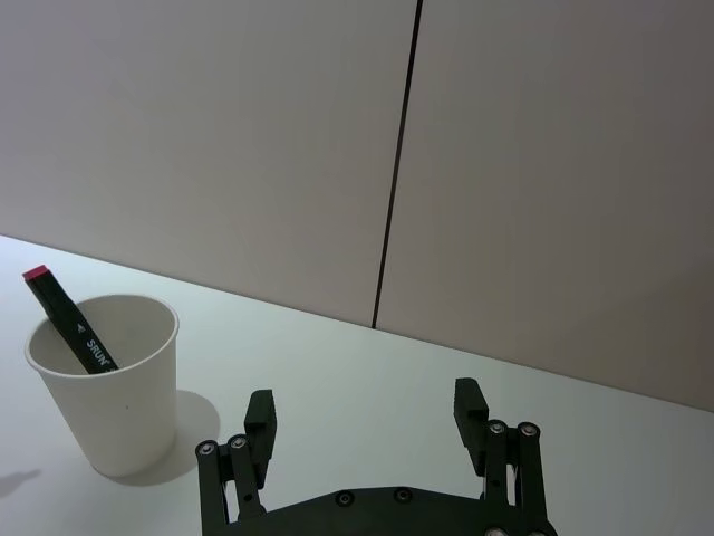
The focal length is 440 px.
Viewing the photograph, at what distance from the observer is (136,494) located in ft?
1.055

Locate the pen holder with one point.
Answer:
(108, 380)

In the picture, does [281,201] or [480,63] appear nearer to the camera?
[480,63]

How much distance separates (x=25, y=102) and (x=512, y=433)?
59.2 centimetres

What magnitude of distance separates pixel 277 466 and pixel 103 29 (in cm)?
43.8

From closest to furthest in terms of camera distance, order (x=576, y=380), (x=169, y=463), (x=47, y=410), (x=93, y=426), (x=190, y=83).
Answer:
1. (x=93, y=426)
2. (x=169, y=463)
3. (x=47, y=410)
4. (x=190, y=83)
5. (x=576, y=380)

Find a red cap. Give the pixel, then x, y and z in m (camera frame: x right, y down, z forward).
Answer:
(37, 273), at (-0.203, 0.003, 0.279)

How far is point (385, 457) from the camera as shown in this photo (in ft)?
1.215

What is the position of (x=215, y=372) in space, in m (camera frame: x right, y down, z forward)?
(-0.135, 0.101, 0.426)

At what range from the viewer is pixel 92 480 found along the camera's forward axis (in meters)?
0.326

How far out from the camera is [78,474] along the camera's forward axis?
32.9 centimetres

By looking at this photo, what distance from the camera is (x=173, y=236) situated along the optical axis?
52.3cm

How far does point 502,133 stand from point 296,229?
0.225m

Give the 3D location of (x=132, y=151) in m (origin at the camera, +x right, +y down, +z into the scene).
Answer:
(-0.246, -0.130, 0.483)

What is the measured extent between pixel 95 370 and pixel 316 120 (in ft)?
0.902

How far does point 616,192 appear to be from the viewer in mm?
358

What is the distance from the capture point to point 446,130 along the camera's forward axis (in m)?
0.378

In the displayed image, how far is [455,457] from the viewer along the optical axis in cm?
37.7

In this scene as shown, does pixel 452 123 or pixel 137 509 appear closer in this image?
pixel 137 509
